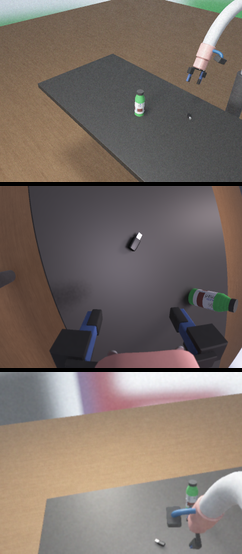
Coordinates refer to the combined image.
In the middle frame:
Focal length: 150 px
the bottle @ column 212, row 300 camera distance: 28.2 centimeters.
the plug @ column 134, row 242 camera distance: 25.0 centimeters.
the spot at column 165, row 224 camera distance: 29.2 centimeters.
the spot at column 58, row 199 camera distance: 19.5 centimeters.
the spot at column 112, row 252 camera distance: 24.5 centimeters.
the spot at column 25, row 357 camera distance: 95.7 centimeters.
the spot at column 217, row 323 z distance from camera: 45.3 centimeters.
